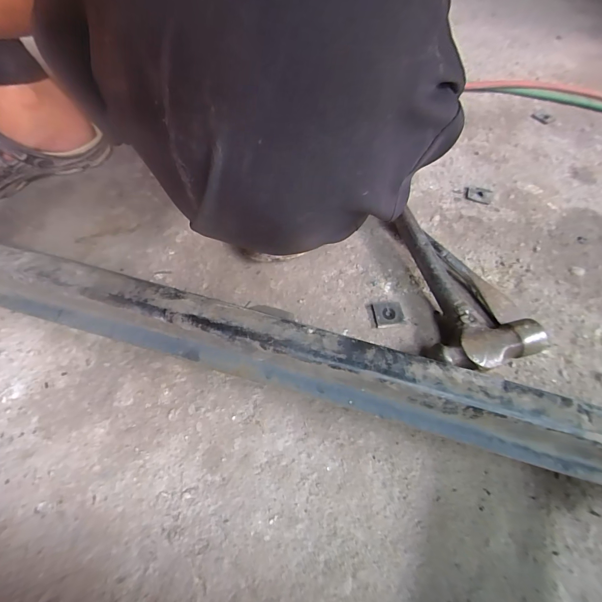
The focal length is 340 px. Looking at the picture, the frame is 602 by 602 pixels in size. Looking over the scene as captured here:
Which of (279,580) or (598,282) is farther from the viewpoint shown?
(598,282)

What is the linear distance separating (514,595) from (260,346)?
28.0cm

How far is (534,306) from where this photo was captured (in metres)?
0.42

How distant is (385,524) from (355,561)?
0.04 m

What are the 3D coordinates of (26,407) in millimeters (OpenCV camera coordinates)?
(-265, 103, 327)

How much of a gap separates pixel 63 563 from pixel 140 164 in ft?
1.69

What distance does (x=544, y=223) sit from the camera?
0.50 meters

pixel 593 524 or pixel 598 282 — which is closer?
pixel 593 524

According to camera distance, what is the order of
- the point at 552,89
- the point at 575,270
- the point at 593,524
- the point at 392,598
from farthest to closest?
1. the point at 552,89
2. the point at 575,270
3. the point at 593,524
4. the point at 392,598

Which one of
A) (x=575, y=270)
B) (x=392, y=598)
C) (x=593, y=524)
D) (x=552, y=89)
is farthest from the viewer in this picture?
(x=552, y=89)

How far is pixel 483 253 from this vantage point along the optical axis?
45.9 cm

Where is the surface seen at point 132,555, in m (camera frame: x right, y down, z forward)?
(-0.135, 0.204, 0.271)

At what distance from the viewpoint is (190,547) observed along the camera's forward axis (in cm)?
27.7

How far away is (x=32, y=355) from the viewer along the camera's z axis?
0.36 meters

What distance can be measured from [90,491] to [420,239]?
1.394 feet

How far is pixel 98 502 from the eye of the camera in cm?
28.8

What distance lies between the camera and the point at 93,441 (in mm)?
313

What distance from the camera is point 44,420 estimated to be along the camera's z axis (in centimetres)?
32.1

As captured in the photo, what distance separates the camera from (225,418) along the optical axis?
33.2cm

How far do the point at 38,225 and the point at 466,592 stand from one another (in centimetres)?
62.0

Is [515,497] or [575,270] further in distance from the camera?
[575,270]

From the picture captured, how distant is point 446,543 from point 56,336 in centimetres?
42.9

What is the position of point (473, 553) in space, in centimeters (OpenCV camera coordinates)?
(14.3, 20.9, 28.0)
